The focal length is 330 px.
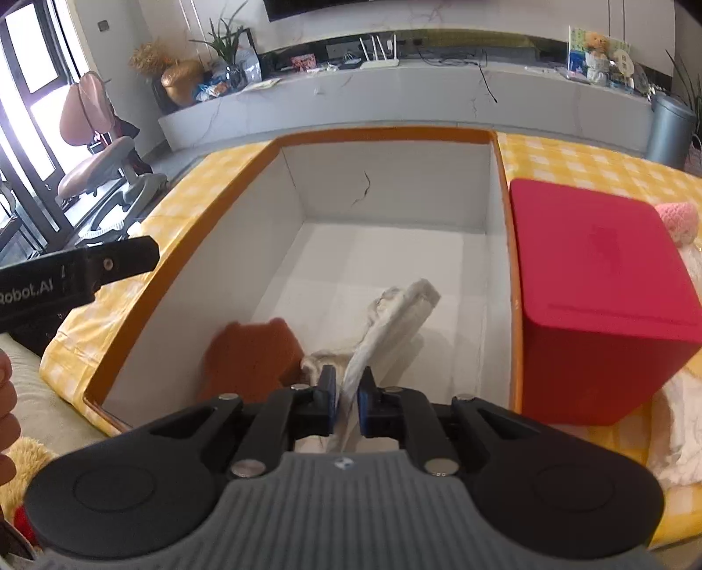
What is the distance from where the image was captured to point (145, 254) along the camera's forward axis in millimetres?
137

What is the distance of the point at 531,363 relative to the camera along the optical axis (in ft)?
0.44

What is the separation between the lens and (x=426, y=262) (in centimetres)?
30.5

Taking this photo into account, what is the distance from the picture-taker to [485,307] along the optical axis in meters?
0.26

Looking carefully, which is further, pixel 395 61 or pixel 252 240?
pixel 395 61

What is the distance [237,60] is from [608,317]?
2.22 m

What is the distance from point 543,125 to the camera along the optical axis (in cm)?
125.9

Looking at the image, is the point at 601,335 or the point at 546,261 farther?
the point at 546,261

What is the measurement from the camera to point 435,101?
1.38 meters

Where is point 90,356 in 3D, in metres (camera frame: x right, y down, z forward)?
(-0.326, 0.076, 0.320)

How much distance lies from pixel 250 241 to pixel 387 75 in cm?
150.4

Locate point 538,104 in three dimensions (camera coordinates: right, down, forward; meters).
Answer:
(0.920, -0.926, 1.186)

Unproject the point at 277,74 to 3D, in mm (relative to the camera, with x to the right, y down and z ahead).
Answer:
(-435, -1387, 1683)

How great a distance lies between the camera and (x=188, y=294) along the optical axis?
0.23 meters

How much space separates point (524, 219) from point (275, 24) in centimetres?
206.9

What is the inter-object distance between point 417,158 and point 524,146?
28.7cm

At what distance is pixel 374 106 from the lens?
1.50 m

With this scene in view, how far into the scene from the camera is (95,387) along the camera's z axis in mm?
158

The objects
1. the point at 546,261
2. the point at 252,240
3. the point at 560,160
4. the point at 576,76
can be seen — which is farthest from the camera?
the point at 576,76

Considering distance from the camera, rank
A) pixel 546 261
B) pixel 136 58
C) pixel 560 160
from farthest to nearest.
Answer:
pixel 136 58, pixel 560 160, pixel 546 261

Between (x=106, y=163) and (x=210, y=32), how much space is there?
3.793ft

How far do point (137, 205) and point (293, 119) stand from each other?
98.2cm

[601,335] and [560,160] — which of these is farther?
[560,160]
